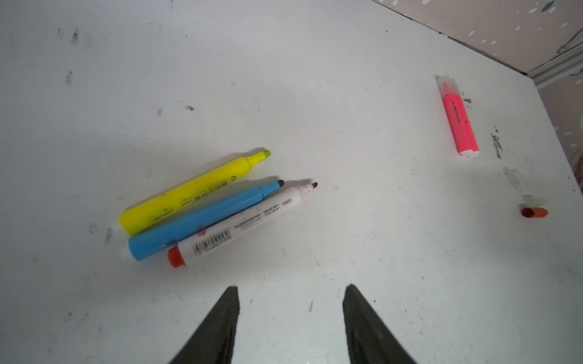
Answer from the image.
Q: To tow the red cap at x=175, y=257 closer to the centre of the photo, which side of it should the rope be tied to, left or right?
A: right
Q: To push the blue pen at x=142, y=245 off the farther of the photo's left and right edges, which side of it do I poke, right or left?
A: left
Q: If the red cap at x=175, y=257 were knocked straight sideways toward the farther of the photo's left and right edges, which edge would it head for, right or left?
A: right
